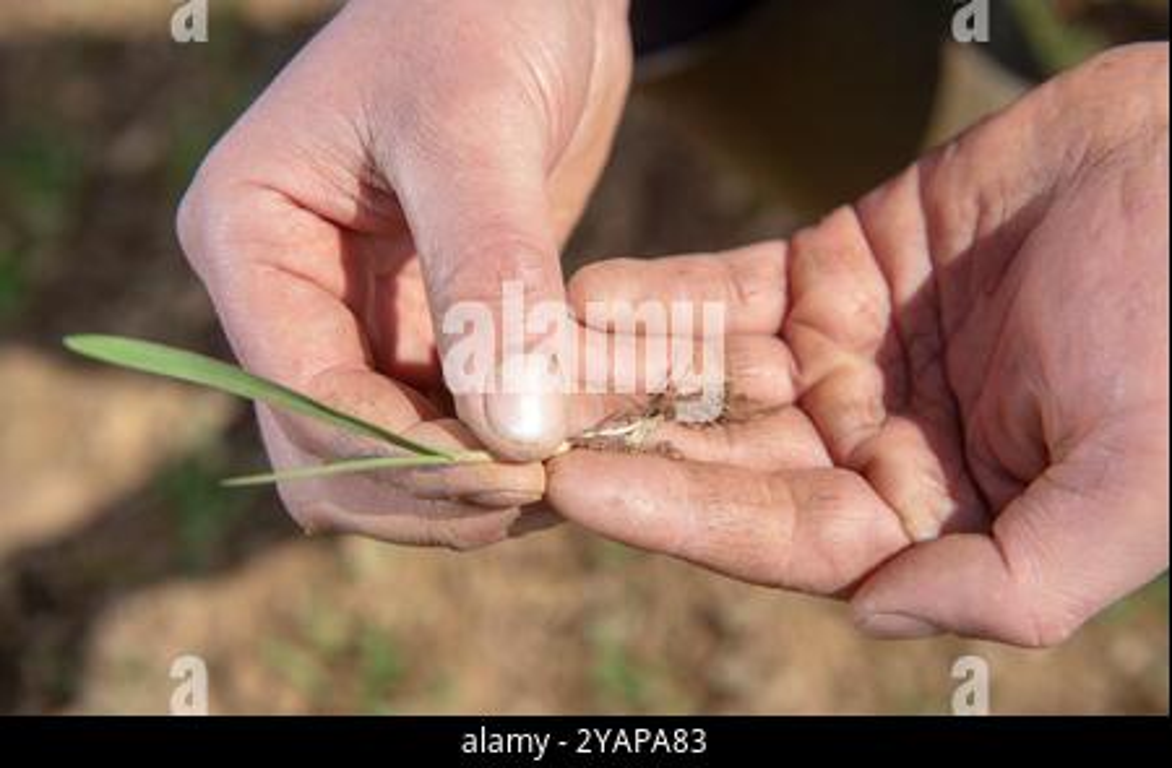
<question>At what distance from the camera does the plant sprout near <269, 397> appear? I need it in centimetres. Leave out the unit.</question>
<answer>38.1</answer>
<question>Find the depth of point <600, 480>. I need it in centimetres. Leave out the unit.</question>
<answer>40.3</answer>
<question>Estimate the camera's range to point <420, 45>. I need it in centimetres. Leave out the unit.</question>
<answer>43.4</answer>
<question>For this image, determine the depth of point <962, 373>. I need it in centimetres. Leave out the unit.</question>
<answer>45.8</answer>
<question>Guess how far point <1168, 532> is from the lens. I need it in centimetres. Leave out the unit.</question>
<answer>40.9</answer>
